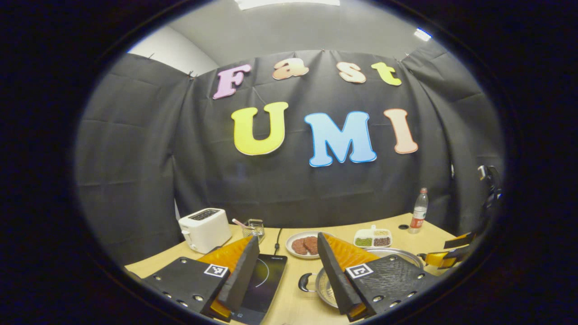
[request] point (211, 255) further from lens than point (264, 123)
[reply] Nope.
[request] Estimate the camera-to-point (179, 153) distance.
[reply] 84.3 centimetres.
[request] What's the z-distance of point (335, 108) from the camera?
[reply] 77.1 centimetres.
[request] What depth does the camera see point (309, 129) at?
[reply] 77.8 centimetres.
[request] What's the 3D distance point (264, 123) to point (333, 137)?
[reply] 40.6 centimetres.
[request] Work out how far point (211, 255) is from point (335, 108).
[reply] 90.0 centimetres.
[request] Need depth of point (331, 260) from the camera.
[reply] 8.8 centimetres.
